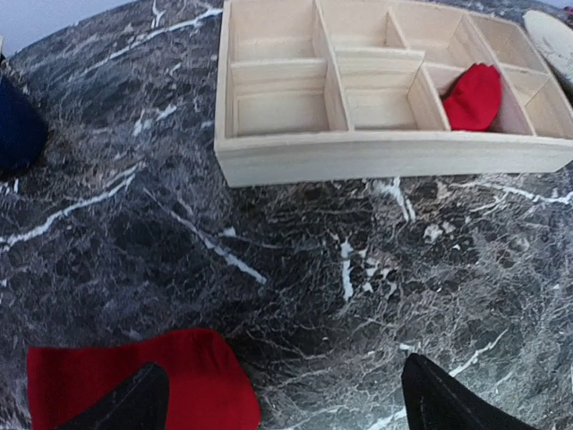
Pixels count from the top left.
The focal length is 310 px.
right or left: to end up in the horizontal centre of the frame, which way does the bright red fabric sock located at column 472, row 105 move?
Options: right | left
=> left
Which horizontal direction, as seen in the wrist camera image, should the wooden tray located at column 345, row 107 be moved so it's aligned with the gripper?
Options: right | left
=> left
Which vertical image direction should the gripper follow to keep its distance from the wooden tray located at column 345, row 107?
Options: down | up
=> down
Determine whether a 30 cm forward translation of the gripper leaves the fingertips short of the point level with the bright red fabric sock.
Options: Yes | No
=> No
